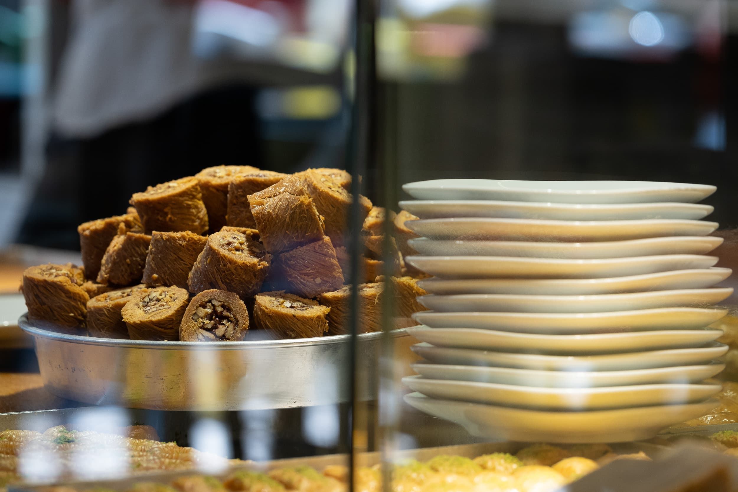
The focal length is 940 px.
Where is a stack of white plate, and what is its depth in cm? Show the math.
Pixel: (565, 306)
Endpoints: (421, 297), (719, 318)
Size in the image = √((719 - 421)² + (318 - 297)²) = 299 px
Physical size ≈ 17.8 cm
Distance = focal length · physical size / size in the image = 940 · 17.8 / 299 = 56.0 cm
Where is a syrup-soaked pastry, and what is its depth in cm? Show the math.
Pixel: (230, 265)
Endpoints: (189, 272), (271, 257)
Size in the image = √((271 - 189)² + (272 - 257)²) = 83 px
Physical size ≈ 6.8 cm
Distance = focal length · physical size / size in the image = 940 · 6.8 / 83 = 77.0 cm
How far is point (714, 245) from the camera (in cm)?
58.5
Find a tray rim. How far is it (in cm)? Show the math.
Pixel: (198, 344)
Endpoints: (18, 324), (401, 336)
Size in the image = √((401 - 18)² + (336 - 324)²) = 383 px
Physical size ≈ 27.6 cm
Distance = focal length · physical size / size in the image = 940 · 27.6 / 383 = 67.7 cm
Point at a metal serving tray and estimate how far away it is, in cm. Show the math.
Pixel: (207, 371)
Endpoints: (39, 368), (375, 374)
Size in the image = √((375 - 39)² + (374 - 368)²) = 336 px
Physical size ≈ 23.9 cm
Distance = focal length · physical size / size in the image = 940 · 23.9 / 336 = 66.9 cm
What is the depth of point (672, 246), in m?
0.569
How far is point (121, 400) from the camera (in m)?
0.672
